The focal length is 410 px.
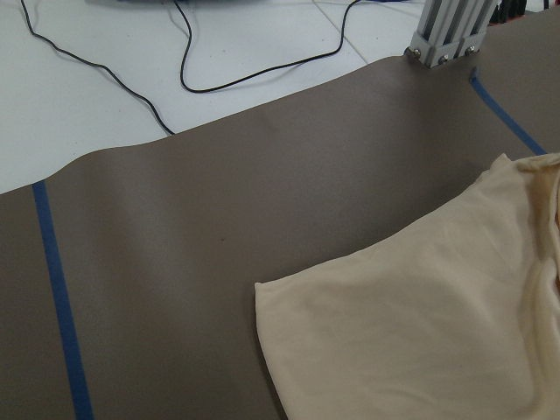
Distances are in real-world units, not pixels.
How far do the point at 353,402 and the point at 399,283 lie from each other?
0.280 feet

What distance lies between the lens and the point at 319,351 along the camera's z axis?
26.5cm

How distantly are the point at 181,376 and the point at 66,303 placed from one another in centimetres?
10.0

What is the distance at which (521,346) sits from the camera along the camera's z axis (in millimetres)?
266

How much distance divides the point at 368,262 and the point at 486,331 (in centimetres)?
8.9

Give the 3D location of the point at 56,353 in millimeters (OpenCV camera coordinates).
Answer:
(-147, 93, 267)

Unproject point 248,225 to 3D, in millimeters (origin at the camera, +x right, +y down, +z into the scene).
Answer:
(-24, 10, 316)

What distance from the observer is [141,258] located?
11.90 inches

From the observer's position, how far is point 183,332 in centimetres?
27.3

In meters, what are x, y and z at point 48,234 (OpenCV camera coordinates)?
(-0.179, 0.017, 0.313)

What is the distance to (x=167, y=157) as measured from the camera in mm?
351

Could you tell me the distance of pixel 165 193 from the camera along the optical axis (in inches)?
13.06

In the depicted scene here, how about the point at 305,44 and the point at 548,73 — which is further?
the point at 305,44

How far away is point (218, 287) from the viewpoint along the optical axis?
29.0cm

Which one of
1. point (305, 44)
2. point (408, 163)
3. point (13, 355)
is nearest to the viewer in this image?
point (13, 355)

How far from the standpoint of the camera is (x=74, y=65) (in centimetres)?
57.4

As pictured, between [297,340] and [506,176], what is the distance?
0.650 ft

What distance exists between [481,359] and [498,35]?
13.56 inches

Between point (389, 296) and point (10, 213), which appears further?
point (10, 213)

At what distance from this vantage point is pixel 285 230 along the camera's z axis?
0.31 metres

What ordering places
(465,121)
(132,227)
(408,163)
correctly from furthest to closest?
1. (465,121)
2. (408,163)
3. (132,227)
